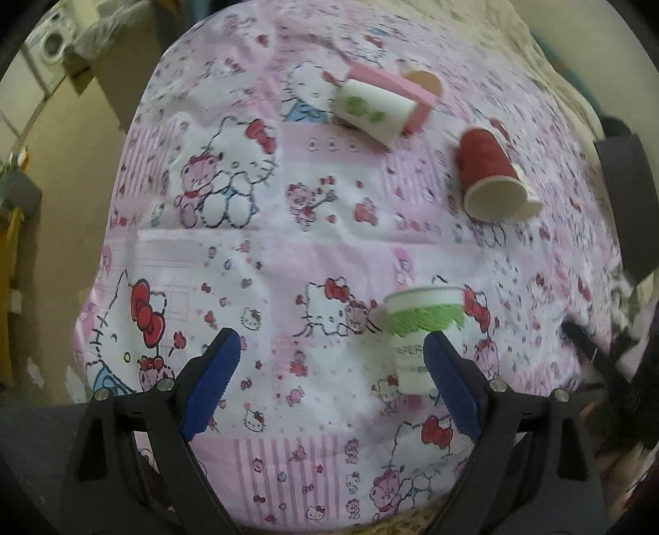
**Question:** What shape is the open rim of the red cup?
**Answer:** round

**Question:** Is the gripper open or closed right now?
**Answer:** The gripper is open.

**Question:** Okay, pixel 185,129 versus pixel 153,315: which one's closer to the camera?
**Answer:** pixel 153,315

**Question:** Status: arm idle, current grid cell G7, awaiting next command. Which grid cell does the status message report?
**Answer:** grid cell G7

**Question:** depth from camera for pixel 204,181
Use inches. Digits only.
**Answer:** 8.4

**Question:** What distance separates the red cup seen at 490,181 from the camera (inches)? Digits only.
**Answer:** 9.1

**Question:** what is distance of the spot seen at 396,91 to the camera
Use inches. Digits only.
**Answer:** 10.0

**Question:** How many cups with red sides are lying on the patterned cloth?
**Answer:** There is one red cup on the cloth.

